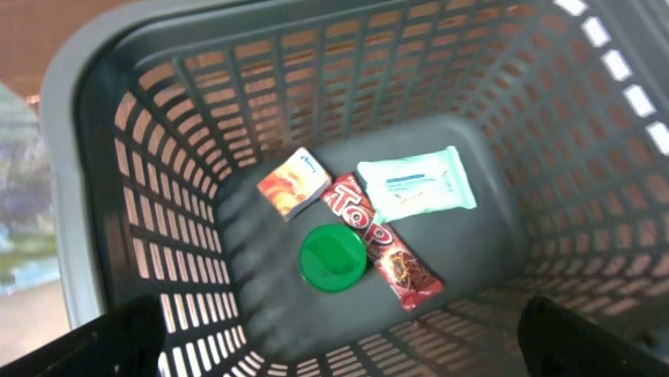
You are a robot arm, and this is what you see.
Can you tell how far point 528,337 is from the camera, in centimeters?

Around 9.0 centimeters.

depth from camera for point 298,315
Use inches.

Point 298,315 sits about 16.6 inches away.

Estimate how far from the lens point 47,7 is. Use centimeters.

Its depth is about 51.4 centimeters.

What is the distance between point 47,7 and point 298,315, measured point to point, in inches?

21.1 inches or so.

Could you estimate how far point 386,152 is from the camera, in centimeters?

Maybe 48.3 centimeters.

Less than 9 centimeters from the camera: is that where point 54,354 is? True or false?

True.

